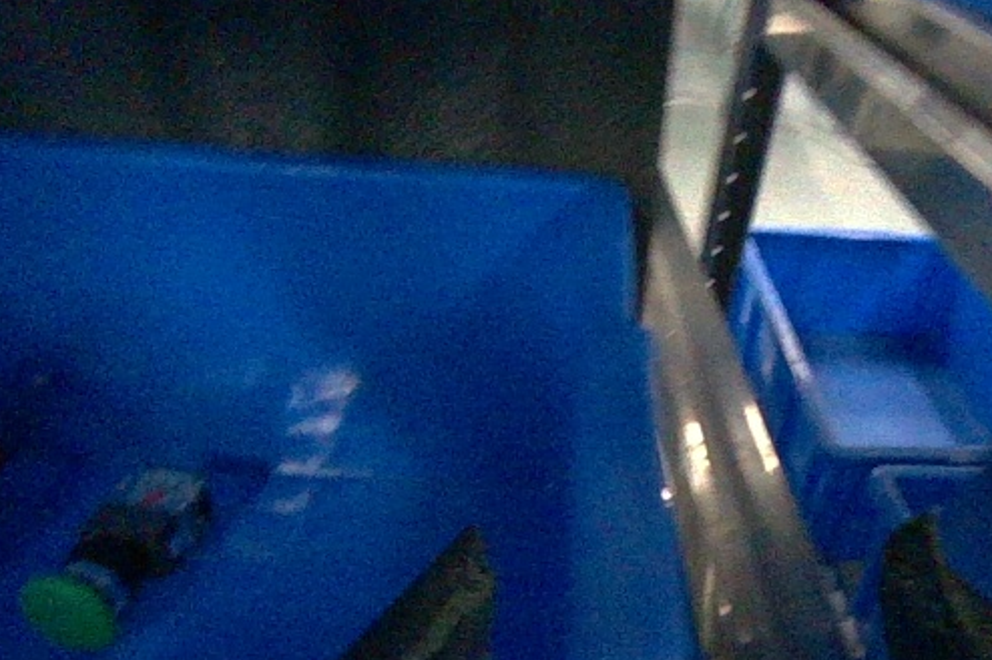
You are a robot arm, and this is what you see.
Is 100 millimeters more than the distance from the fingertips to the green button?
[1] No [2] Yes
[1]

